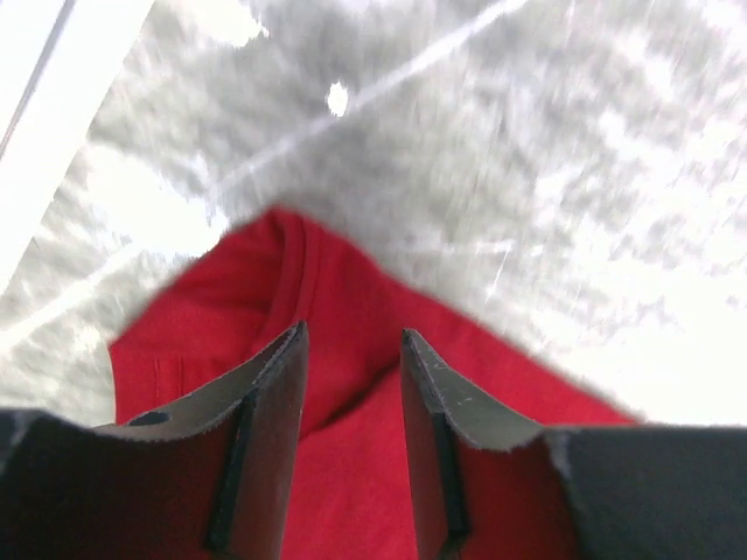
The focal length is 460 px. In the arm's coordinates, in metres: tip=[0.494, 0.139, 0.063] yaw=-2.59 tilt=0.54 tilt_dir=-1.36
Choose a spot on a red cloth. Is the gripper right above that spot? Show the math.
Red cloth: at (281, 271)
Spot straight below the gripper: (339, 291)
Gap right in the picture: about -0.023 m
Gap up in the picture: about 0.010 m
Picture right, in the arm's axes = (cos(yaw), sin(yaw)) = (cos(-2.59), sin(-2.59)) = (-0.852, -0.524)
Picture up, in the arm's axes = (-sin(yaw), cos(yaw)) = (0.524, -0.852)
Move = gap right * picture right + gap up * picture up = -0.023 * (-0.852, -0.524) + 0.010 * (0.524, -0.852) = (0.025, 0.004) m
Goal = tip + move = (0.494, 0.139) + (0.025, 0.004) = (0.519, 0.143) m
Distance to move = sqrt(0.025^2 + 0.004^2) = 0.025 m
Lined up (within 0.02 m)? 0.025 >= 0.02, so no
